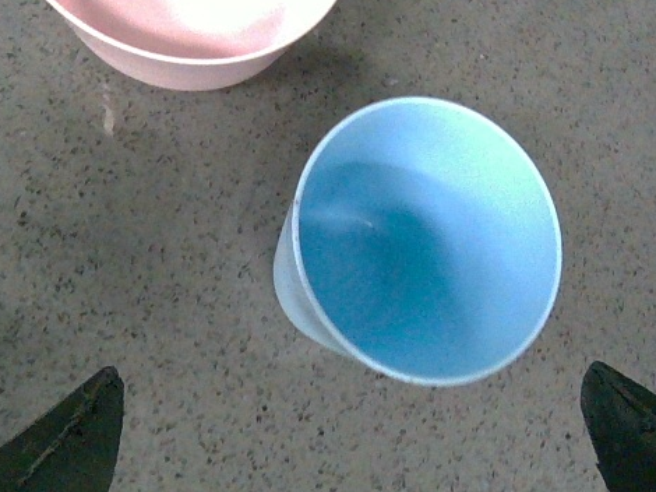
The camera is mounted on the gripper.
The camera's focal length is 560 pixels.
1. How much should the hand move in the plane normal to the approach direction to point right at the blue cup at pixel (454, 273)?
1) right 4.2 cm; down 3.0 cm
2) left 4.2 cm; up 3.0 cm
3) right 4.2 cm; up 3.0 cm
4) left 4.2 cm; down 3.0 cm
1
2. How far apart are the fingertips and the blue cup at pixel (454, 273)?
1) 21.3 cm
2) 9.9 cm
2
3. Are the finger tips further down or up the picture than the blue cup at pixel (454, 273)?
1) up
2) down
2
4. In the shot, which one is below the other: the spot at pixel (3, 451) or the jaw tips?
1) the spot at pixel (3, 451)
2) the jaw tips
1
